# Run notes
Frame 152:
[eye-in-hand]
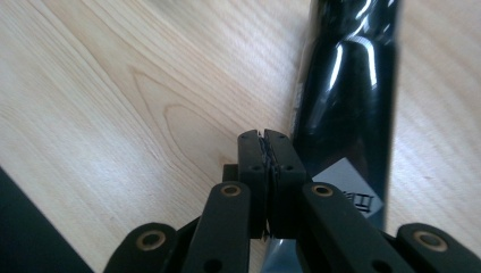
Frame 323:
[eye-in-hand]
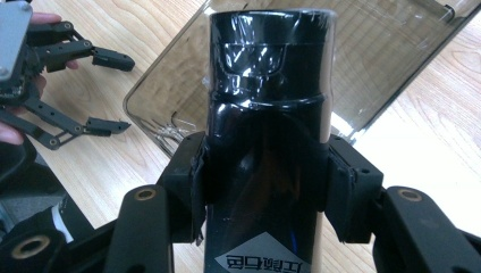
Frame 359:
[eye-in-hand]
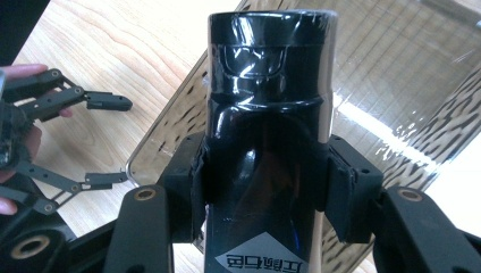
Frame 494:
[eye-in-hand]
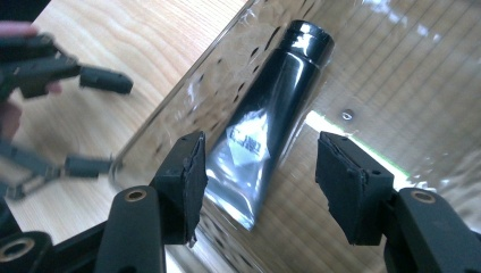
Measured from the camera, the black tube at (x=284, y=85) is 0.167 m away.
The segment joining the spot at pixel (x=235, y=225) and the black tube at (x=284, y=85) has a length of 0.111 m.
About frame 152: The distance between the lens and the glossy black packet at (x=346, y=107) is 0.103 m.
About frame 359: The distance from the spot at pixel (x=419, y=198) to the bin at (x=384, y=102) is 0.164 m.
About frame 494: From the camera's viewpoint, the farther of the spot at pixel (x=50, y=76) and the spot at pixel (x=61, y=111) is the spot at pixel (x=61, y=111).
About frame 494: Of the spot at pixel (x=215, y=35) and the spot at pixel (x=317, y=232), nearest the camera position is the spot at pixel (x=317, y=232).
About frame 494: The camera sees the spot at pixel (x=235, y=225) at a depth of 0.191 m.
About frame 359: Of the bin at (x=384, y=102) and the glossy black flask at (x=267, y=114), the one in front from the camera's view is the glossy black flask.
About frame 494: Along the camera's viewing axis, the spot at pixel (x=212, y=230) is 0.195 m out.
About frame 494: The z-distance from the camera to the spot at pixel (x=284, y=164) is 0.189 m.
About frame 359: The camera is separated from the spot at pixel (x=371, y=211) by 0.070 m.
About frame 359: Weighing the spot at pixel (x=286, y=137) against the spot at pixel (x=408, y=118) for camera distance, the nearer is the spot at pixel (x=286, y=137).
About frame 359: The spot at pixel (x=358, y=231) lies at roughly 0.074 m from the camera.
